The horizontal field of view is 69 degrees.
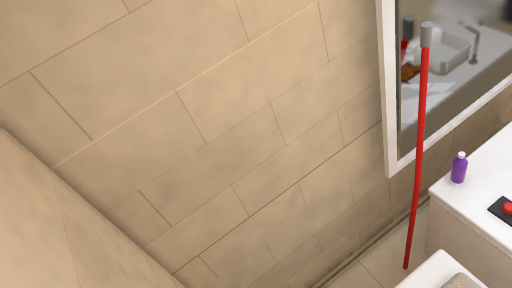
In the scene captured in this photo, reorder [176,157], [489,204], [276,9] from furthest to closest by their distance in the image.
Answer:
1. [489,204]
2. [176,157]
3. [276,9]

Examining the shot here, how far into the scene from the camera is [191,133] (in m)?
1.358

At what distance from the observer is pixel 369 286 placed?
99.85 inches

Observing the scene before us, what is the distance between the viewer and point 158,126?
126.7 cm

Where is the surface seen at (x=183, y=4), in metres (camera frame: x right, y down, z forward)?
(-0.210, -0.405, 1.088)

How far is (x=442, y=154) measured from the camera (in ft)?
8.695

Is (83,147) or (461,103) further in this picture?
(461,103)

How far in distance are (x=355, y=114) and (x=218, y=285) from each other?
1.149 m

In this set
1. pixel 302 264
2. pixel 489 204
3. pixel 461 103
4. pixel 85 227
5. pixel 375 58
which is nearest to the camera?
pixel 85 227

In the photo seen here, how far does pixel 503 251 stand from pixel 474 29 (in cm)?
103.5

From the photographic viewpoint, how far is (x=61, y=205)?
103.8 cm

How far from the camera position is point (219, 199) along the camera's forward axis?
1636 mm

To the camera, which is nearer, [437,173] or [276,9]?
[276,9]

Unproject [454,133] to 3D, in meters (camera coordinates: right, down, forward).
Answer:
(1.360, -0.072, 2.567)

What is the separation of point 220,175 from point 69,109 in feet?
2.165

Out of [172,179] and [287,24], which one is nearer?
[287,24]

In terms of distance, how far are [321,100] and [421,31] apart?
0.473 metres

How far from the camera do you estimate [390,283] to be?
98.85 inches

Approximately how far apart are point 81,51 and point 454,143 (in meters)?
2.511

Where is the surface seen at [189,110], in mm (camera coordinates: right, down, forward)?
(-231, -116, 1299)

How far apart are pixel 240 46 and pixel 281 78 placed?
0.246 m

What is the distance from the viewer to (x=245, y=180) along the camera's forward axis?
5.447 feet

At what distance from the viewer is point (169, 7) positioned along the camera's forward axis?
1.071m
